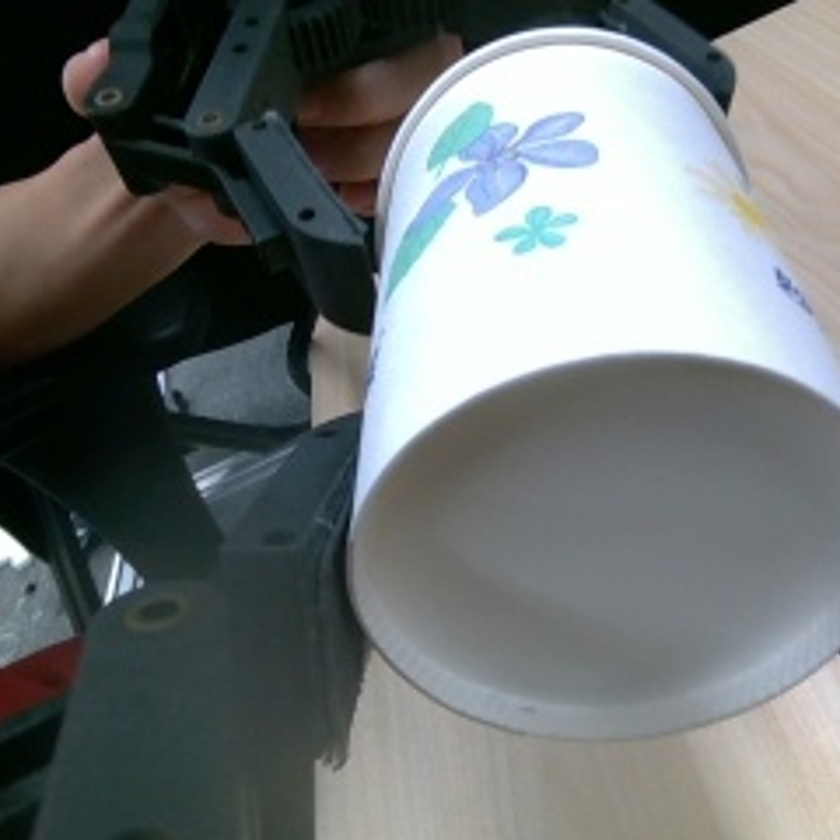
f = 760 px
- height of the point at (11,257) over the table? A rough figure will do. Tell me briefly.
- Its height is 4 inches.
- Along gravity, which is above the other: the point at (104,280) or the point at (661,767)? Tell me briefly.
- It's the point at (104,280).
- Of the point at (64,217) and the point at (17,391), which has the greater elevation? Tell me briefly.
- It's the point at (64,217).
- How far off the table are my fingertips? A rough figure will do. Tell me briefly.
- I'd estimate 5 inches.
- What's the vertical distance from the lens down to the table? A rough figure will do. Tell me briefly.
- The camera is at 8 inches.
